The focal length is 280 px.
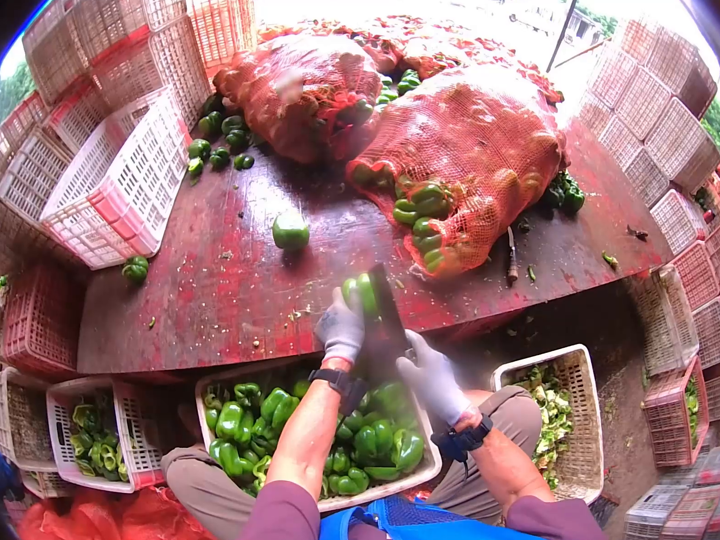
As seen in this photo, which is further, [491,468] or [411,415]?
[411,415]

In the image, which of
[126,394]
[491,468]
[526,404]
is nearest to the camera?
[491,468]

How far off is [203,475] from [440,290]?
636 millimetres

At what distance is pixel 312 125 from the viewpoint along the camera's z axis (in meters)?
0.64

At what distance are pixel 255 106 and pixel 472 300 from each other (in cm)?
79.1

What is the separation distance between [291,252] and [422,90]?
0.58m

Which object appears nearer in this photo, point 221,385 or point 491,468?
point 491,468

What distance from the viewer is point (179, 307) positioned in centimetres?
57.6

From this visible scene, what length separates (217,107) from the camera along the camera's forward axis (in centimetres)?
92.7

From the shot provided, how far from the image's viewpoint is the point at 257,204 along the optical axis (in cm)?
71.7

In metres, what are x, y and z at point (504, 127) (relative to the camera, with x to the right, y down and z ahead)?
(0.349, -0.358, 0.568)

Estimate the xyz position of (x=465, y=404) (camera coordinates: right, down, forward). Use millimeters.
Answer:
(148, 188, 346)

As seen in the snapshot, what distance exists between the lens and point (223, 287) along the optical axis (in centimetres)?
60.0

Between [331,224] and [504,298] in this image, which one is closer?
[504,298]

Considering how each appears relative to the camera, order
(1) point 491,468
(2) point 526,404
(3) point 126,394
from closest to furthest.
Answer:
(1) point 491,468 → (2) point 526,404 → (3) point 126,394

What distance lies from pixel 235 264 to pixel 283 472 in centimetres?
48.5

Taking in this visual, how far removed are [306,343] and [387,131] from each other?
0.53m

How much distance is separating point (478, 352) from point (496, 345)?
0.07m

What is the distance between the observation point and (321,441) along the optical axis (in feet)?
1.12

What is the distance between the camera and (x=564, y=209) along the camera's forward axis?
776 millimetres

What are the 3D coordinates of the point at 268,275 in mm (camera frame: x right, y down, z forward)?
(-209, 10, 623)

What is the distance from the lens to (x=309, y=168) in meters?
0.75

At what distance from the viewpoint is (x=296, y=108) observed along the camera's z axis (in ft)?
1.96
